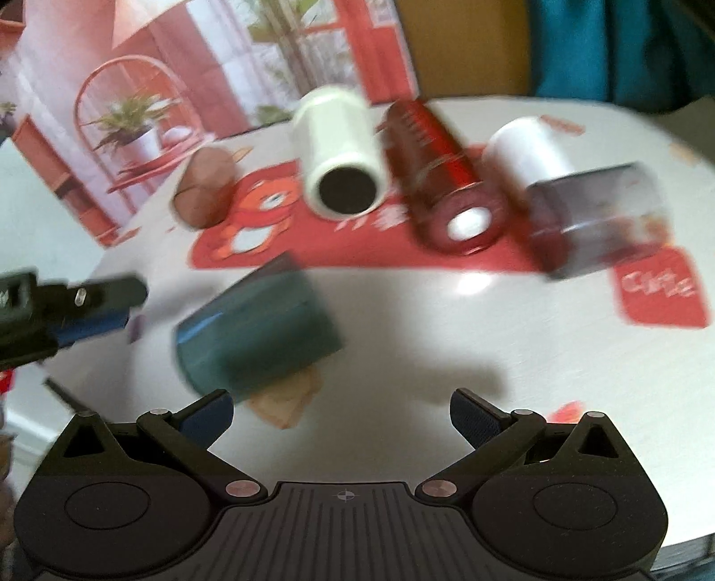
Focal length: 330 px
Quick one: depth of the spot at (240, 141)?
I'd say 50.3 centimetres.
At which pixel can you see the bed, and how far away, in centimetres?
I don't see the bed anywhere in the frame.
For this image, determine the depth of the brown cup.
Somewhere near 32.4 centimetres.
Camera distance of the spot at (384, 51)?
The spot at (384, 51) sits about 51.3 centimetres away.
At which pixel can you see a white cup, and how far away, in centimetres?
(340, 159), 23.6 centimetres
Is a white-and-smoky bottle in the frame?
Yes
